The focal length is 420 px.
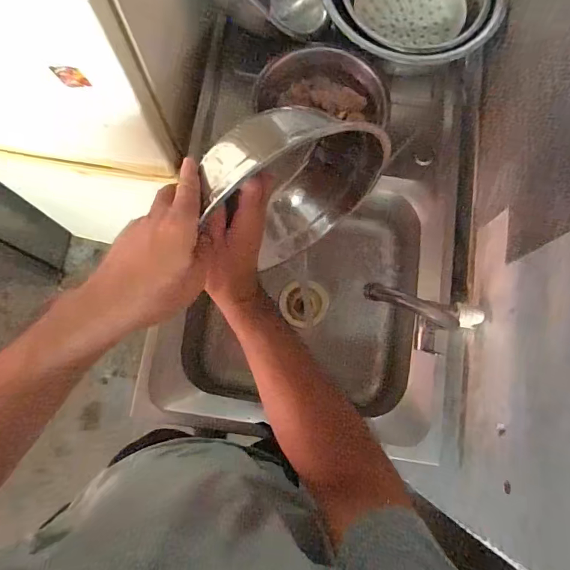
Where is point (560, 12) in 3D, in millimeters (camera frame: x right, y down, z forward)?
(386, -382, 581)

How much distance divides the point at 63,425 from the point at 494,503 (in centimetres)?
136.7

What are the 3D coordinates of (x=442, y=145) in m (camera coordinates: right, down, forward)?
(0.304, -0.268, 0.797)

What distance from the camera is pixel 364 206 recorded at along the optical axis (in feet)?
2.844

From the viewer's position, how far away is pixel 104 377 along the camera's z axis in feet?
4.871

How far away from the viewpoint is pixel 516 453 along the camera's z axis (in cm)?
51.3

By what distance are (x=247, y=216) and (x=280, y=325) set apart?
0.117m

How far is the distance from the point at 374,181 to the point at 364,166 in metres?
0.020

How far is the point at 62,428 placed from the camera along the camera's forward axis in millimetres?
1422

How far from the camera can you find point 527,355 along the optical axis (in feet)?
1.711

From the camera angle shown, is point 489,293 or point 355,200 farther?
point 489,293

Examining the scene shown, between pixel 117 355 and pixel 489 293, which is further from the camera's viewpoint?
pixel 117 355

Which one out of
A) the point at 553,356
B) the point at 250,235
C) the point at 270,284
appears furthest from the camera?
the point at 270,284

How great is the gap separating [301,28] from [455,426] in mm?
798

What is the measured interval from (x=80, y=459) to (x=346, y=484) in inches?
52.91

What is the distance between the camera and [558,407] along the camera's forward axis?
17.73 inches

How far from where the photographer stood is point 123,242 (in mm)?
324

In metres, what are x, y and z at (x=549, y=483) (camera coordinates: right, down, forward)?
(0.288, 0.217, 0.445)

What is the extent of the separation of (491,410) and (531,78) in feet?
1.661

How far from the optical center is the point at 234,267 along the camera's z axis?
1.340 ft

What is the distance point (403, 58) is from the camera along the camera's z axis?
2.455 ft

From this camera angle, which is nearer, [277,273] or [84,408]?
[277,273]

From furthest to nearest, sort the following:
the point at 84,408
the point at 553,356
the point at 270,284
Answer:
the point at 84,408, the point at 270,284, the point at 553,356
